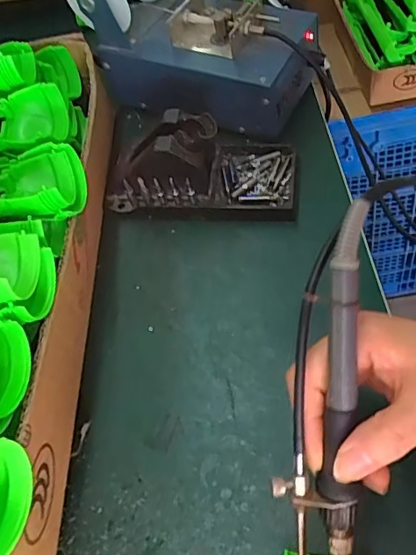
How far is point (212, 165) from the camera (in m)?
0.41
